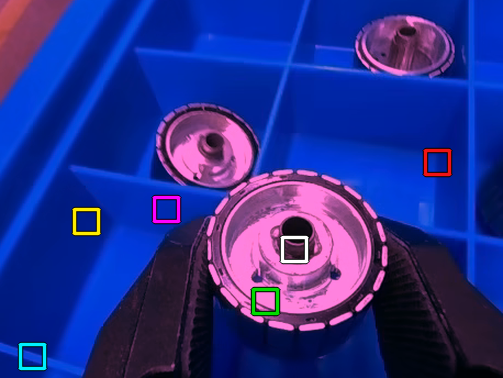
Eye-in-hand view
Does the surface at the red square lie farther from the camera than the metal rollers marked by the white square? yes
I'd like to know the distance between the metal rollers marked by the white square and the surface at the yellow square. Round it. roughly 3 inches
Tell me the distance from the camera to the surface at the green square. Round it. roughly 3 inches
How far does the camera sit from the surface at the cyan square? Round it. roughly 4 inches
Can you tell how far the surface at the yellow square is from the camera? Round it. roughly 5 inches
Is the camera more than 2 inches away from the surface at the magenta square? yes
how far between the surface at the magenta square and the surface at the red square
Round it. roughly 4 inches
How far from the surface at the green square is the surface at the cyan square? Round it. roughly 2 inches
